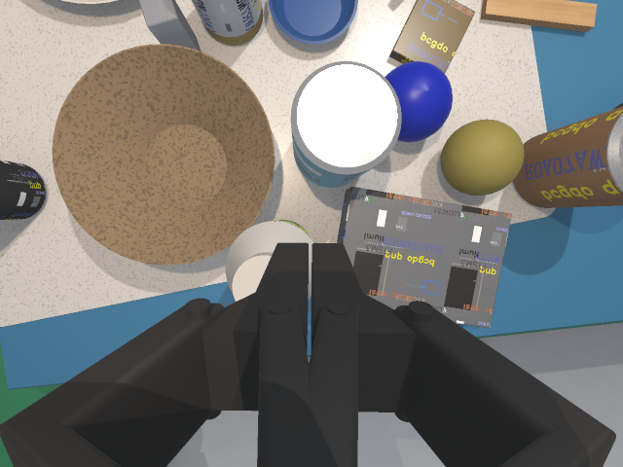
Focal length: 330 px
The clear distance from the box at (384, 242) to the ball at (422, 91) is 5 centimeters.
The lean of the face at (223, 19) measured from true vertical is 0 degrees.
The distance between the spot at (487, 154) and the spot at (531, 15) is 17 centimeters.
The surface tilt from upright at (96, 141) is 45 degrees.
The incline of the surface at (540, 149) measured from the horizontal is 90 degrees.
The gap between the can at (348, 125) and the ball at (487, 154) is 6 centimeters.
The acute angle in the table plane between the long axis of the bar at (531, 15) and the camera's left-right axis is 5 degrees.
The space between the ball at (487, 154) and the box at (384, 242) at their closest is 1 centimeter.
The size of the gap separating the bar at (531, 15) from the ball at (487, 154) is 11 centimeters.
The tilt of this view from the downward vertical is 4 degrees.
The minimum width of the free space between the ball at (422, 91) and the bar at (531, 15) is 9 centimeters.
